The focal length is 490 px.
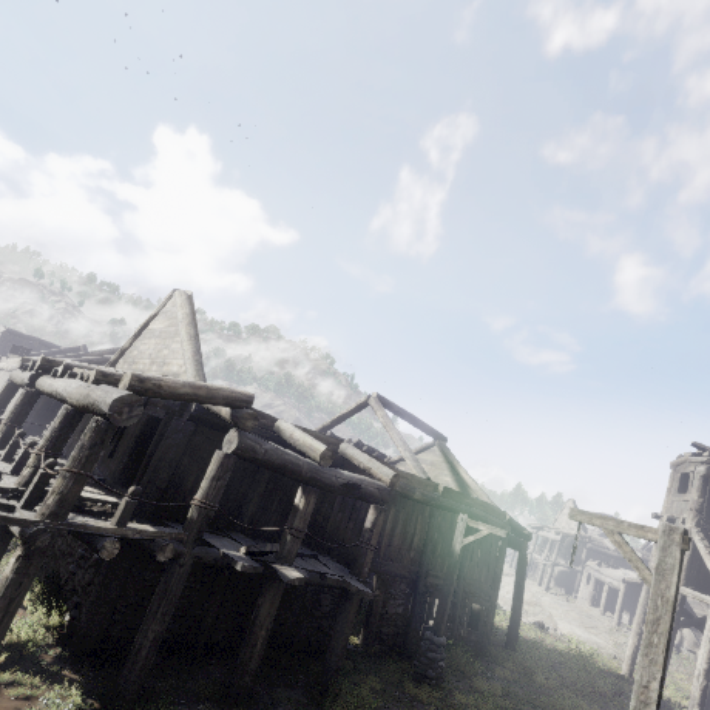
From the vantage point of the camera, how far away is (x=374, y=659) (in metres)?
13.9

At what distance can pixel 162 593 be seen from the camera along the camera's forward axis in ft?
28.2

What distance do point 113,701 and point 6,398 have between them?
1220 cm

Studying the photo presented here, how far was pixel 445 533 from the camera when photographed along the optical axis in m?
17.3

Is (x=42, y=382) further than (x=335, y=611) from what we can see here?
No

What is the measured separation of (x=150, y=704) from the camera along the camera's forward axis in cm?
779

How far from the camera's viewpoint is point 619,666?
22.9 m

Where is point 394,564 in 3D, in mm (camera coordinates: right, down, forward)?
(1263, 6798, 15464)

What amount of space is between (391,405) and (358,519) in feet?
26.5

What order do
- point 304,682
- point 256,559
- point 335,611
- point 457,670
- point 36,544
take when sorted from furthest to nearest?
point 457,670, point 335,611, point 304,682, point 256,559, point 36,544

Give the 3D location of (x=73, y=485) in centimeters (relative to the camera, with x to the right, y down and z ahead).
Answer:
(-455, 216, 796)

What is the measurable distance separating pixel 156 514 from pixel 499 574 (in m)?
14.2

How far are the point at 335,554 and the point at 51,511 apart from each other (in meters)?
8.20

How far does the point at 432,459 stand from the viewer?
77.8ft

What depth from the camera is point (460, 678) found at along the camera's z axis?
14430mm

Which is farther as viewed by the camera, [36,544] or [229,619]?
[229,619]

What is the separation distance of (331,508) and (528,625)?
60.2ft

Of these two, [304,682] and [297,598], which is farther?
[297,598]

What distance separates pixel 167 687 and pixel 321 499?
229 inches

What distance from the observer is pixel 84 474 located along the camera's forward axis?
8.04 meters

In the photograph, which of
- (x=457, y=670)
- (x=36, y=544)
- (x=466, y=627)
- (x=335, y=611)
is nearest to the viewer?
(x=36, y=544)

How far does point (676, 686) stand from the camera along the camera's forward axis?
72.4 feet

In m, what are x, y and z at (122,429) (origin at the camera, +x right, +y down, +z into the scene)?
(-6.43, 2.16, 13.70)
